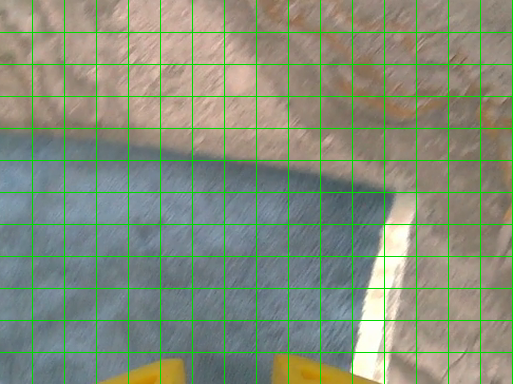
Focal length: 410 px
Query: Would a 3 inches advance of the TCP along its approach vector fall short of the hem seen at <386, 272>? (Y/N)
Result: N
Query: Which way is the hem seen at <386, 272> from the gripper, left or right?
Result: Confirmed: right.
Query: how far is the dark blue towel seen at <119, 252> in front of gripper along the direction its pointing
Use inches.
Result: About 2.9 inches.
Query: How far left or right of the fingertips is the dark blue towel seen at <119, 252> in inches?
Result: Close to 1.7 inches to the left.
